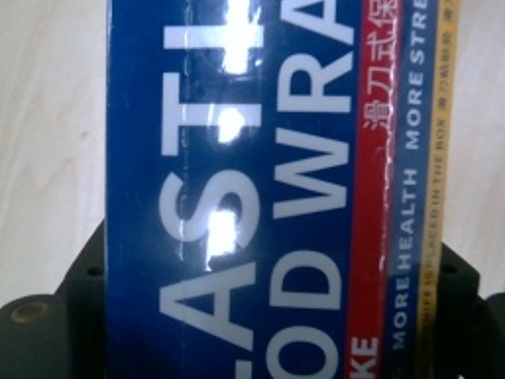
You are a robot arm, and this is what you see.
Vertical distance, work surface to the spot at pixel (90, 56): 0 cm
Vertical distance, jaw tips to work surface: 10 cm
